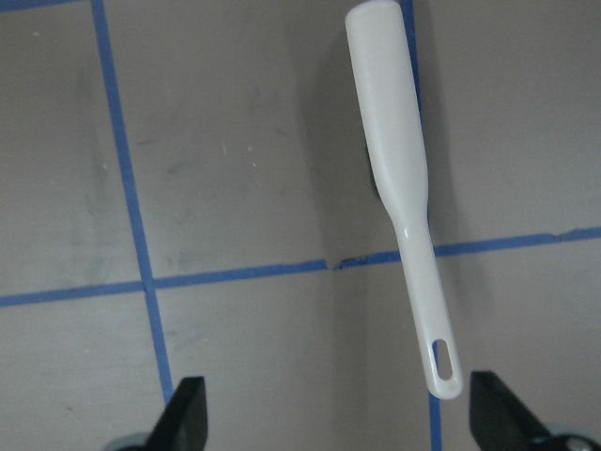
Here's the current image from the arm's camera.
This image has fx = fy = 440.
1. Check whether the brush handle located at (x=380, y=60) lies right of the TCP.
yes
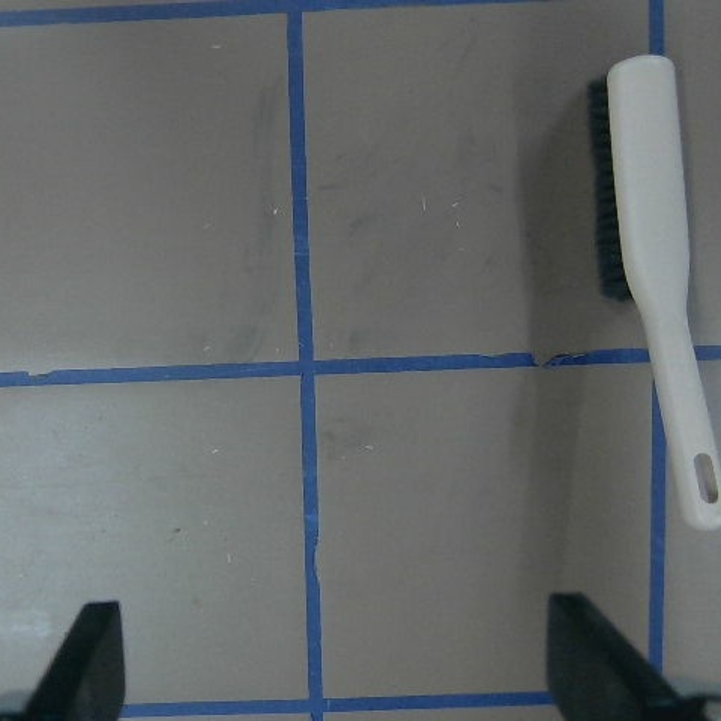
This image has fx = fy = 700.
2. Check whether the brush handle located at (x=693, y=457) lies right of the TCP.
yes
